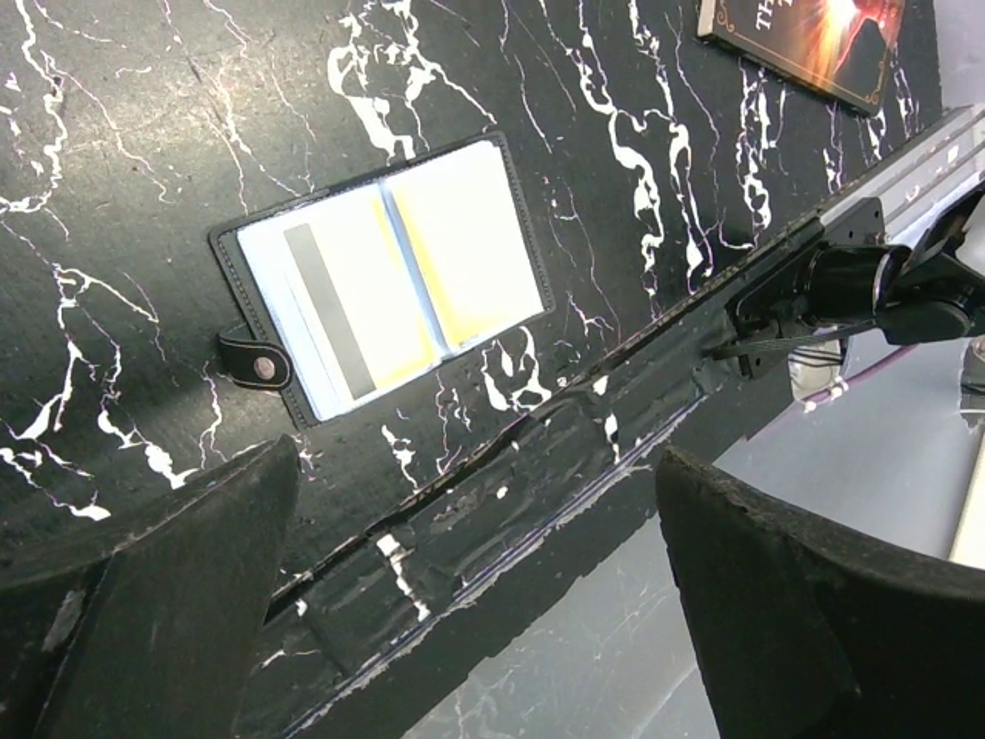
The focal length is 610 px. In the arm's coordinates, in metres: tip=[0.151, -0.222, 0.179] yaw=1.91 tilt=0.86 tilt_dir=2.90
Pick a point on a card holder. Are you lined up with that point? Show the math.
Card holder: at (367, 280)
Where the gripper would land if it went straight down: (299, 362)
Offset right in the picture ~ 0.034 m
Offset up in the picture ~ 0.037 m
Picture right, in the arm's axes = (cos(yaw), sin(yaw)) = (cos(1.91), sin(1.91)) = (-0.333, 0.943)
Picture up, in the arm's axes = (-sin(yaw), cos(yaw)) = (-0.943, -0.333)
Move = offset right * picture right + offset up * picture up = 0.034 * (-0.333, 0.943) + 0.037 * (-0.943, -0.333) = (-0.046, 0.020) m
New position = tip + move = (0.151, -0.222) + (-0.046, 0.020) = (0.105, -0.202) m
Length of the move = sqrt((-0.046)**2 + 0.020**2) = 0.050 m
Lined up (within 0.02 m)? 0.050 >= 0.02, so no
